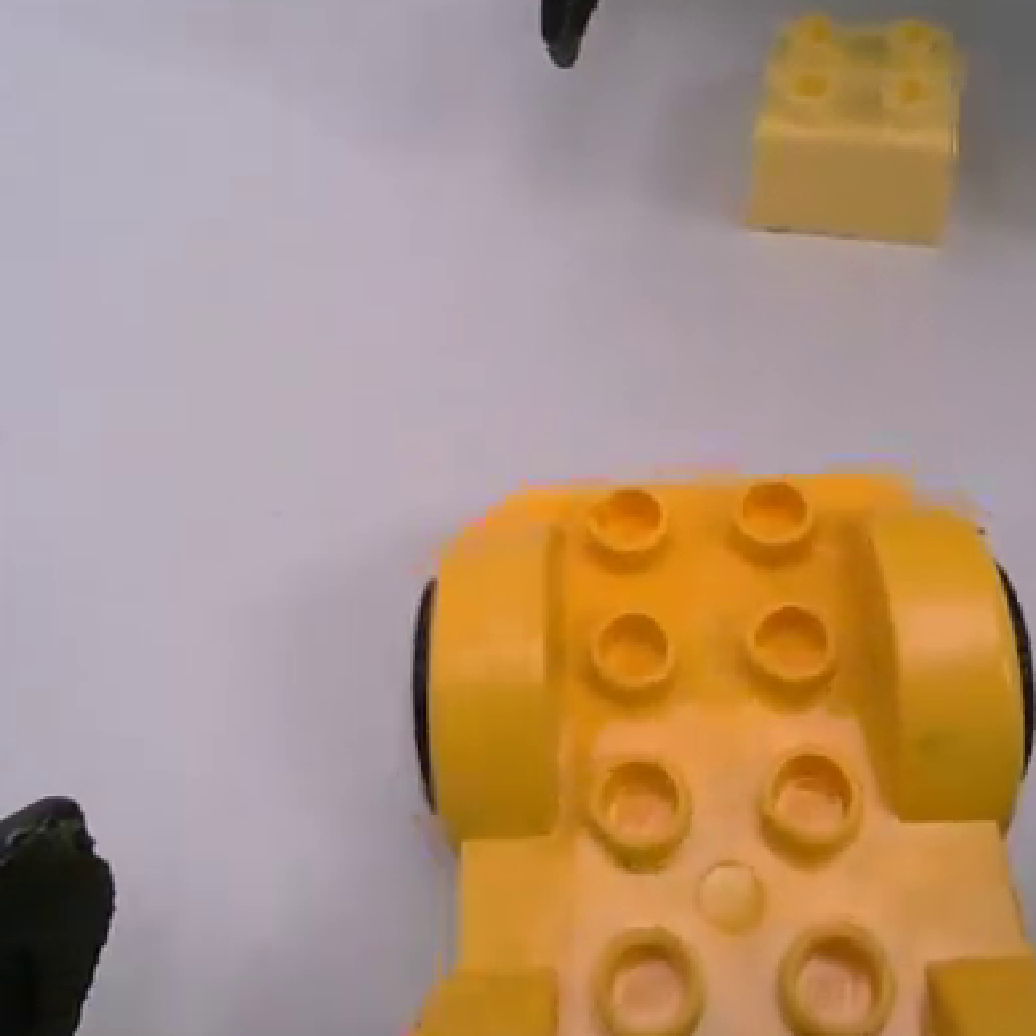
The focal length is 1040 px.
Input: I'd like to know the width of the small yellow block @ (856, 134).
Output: about 31 mm
